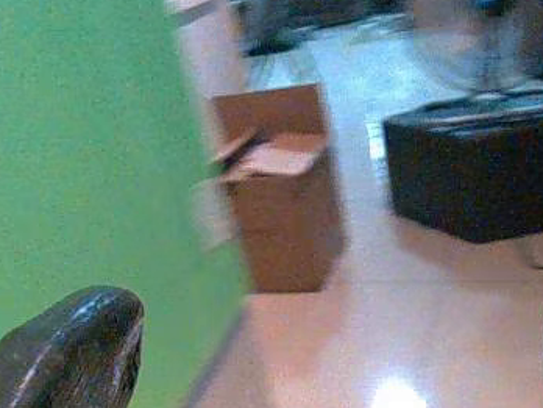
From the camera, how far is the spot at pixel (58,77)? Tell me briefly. Approximately 325 mm.
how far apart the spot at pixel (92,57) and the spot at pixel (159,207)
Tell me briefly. Around 93 mm.
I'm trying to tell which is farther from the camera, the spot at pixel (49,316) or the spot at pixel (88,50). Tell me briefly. The spot at pixel (88,50) is more distant.
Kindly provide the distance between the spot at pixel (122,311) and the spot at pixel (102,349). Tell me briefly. That's roughly 9 mm.
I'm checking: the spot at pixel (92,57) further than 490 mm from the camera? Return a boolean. False
